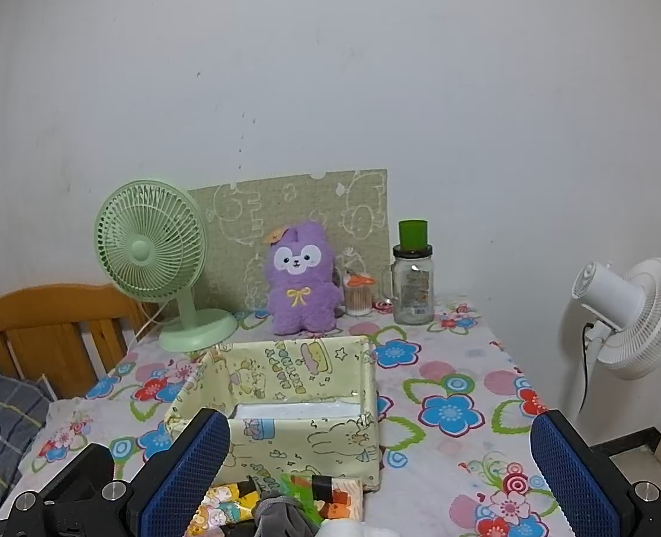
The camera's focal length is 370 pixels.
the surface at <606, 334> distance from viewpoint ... 61.0 cm
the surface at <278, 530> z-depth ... 20.8 cm
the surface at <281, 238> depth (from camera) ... 72.0 cm
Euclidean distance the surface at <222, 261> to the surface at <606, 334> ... 86.0 cm
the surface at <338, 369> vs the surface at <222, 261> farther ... The surface at <222, 261>
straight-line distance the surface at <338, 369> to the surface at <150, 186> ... 41.0 cm
